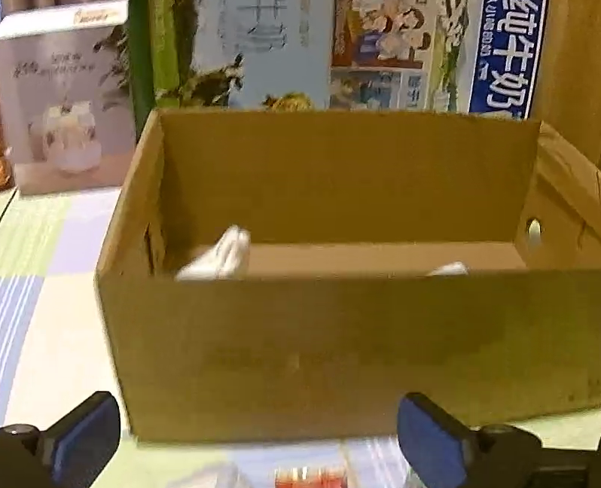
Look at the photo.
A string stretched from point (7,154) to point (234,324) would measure 39.9 centimeters.
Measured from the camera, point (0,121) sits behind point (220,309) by 24.3 centimeters.
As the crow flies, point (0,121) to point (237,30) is 25.7 centimeters.
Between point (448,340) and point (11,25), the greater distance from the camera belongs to point (11,25).
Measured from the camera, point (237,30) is 52.2 centimeters away.
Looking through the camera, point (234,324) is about 26.8 centimeters away.
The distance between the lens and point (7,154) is 52.6 centimeters.
